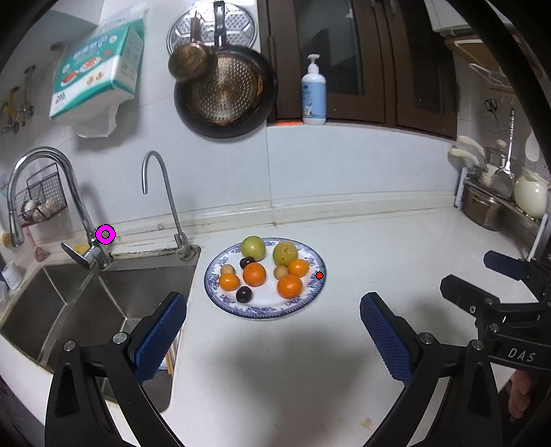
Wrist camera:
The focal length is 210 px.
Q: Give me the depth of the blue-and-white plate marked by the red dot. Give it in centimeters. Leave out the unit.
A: 35.5
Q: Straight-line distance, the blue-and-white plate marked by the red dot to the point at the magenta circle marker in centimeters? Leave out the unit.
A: 61.7
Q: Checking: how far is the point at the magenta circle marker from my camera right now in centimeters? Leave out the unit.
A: 50.2
